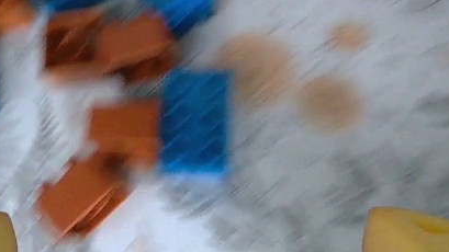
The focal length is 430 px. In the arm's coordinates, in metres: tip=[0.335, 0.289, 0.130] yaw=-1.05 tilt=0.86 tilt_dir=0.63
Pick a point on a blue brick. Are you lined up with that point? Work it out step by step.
Blue brick: at (193, 118)
Spot straight below the gripper: (219, 245)
Gap right in the picture ≈ -0.008 m
Gap up in the picture ≈ 0.054 m
Picture right, in the arm's axes = (cos(yaw), sin(yaw)) = (cos(-1.05), sin(-1.05)) = (0.498, -0.867)
Picture up, in the arm's axes = (-sin(yaw), cos(yaw)) = (0.867, 0.498)
Move = gap right × picture right + gap up × picture up = -0.008 × (0.498, -0.867) + 0.054 × (0.867, 0.498) = (0.043, 0.034) m
Target = tip + move = (0.335, 0.289) + (0.043, 0.034) = (0.378, 0.323) m
Distance to move = √(0.043² + 0.034²) = 0.055 m
Lined up (within 0.02 m)? 0.055 ≥ 0.02, so no
